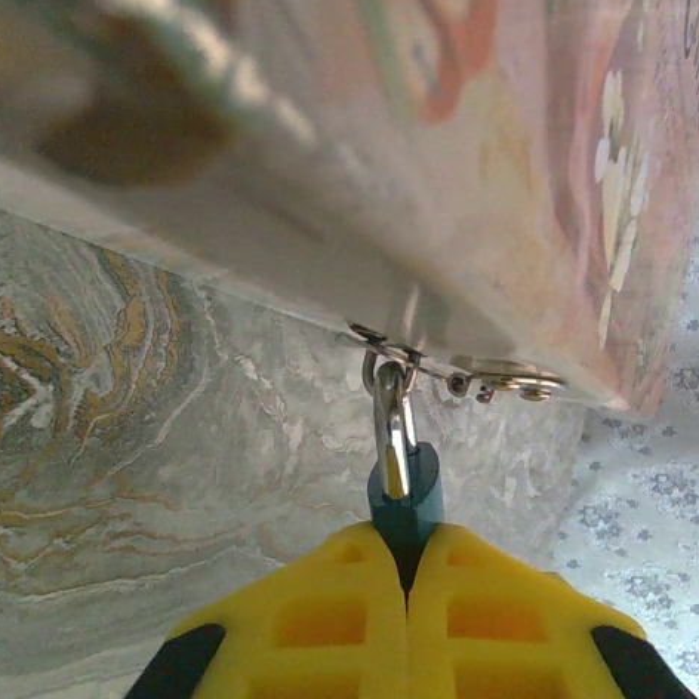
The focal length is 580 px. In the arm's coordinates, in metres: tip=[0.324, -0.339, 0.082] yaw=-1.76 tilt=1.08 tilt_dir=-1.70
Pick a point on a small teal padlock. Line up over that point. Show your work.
Small teal padlock: at (412, 489)
Going straight down, the gripper lands at: (137, 455)
Offset right in the image: about 0.003 m
Offset up in the image: about 0.013 m (measured parallel to the ground, though from here the point appears below the landing spot)
Image right, in the arm's axes = (cos(yaw), sin(yaw)) = (cos(-1.76), sin(-1.76)) = (-0.188, -0.982)
Image up, in the arm's axes = (-sin(yaw), cos(yaw)) = (0.982, -0.188)
Move = offset right * image right + offset up * image up = 0.003 * (-0.188, -0.982) + 0.013 * (0.982, -0.188) = (0.012, -0.005) m
Target = tip + move = (0.324, -0.339) + (0.012, -0.005) = (0.336, -0.344) m
Distance to move = sqrt(0.012^2 + (-0.005)^2) = 0.013 m
Already lined up (within 0.02 m)? 0.013 < 0.02, so yes
